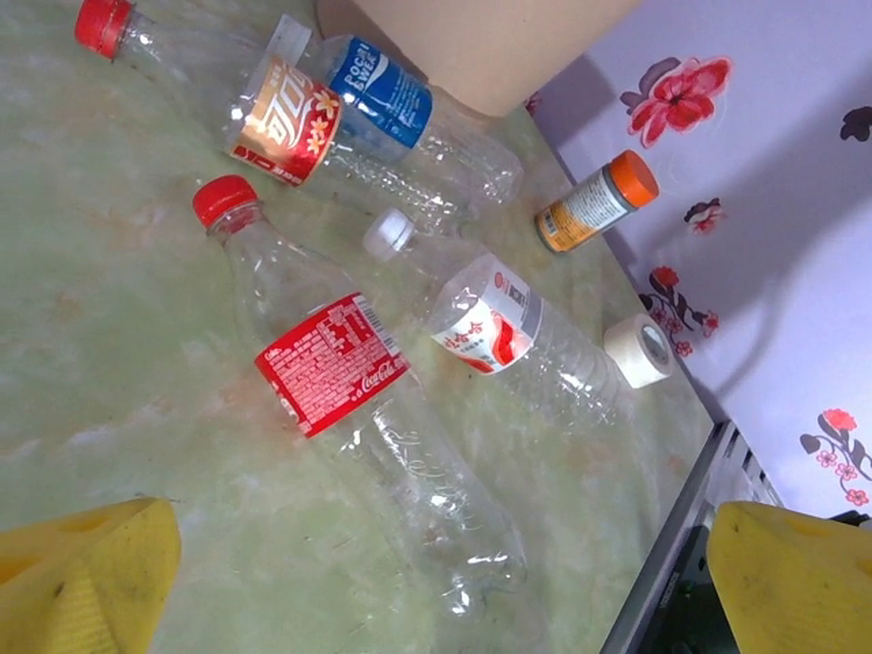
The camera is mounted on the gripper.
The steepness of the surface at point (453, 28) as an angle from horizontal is 88 deg.
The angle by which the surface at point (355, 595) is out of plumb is 90 deg.
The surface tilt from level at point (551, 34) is 89 deg.
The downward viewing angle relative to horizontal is 41 deg.
